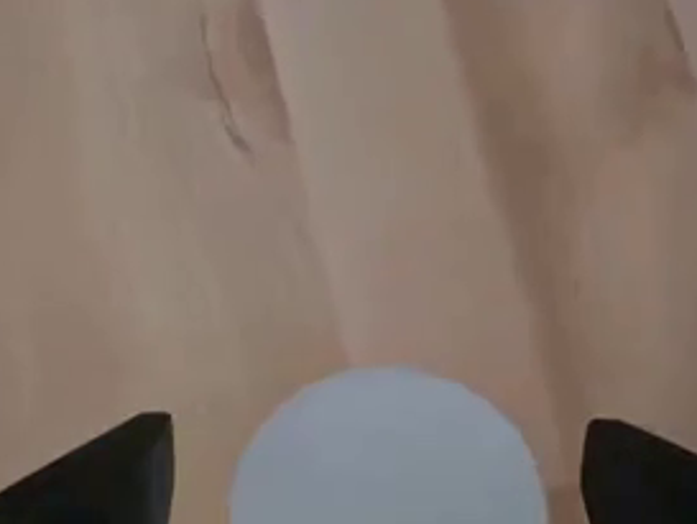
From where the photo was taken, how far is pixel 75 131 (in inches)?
7.35

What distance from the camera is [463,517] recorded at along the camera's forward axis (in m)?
0.106

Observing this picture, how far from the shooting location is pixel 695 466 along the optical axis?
3.49 inches

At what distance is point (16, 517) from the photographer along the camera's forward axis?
0.240 ft

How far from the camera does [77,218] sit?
7.22 inches

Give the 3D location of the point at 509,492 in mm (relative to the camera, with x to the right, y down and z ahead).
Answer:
(21, 30, 106)

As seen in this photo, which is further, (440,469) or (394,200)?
(394,200)

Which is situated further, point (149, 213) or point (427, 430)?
point (149, 213)

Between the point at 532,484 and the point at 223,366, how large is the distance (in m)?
0.087

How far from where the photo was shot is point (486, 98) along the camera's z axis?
18.6 cm

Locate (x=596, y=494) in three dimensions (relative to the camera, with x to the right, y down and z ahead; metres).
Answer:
(0.031, 0.029, 0.103)

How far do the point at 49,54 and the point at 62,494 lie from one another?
0.451ft

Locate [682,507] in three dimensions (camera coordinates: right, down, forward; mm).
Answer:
(34, 25, 83)

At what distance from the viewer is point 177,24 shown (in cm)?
19.1

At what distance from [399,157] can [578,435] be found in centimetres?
7.1

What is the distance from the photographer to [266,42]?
18.9 cm

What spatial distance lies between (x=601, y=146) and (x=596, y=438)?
0.096 metres

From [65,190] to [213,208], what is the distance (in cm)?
3.4

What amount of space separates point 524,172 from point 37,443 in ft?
0.398

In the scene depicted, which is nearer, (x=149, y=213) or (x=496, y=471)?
(x=496, y=471)

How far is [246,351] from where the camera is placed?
178 millimetres
